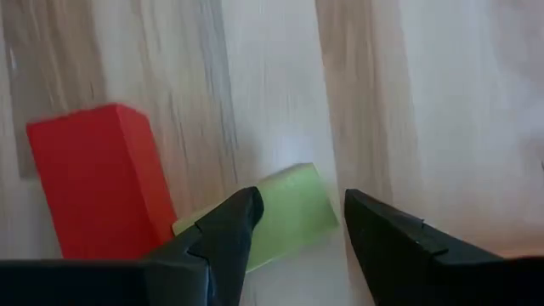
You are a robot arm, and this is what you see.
The camera is separated from the pale green block by 4 inches.
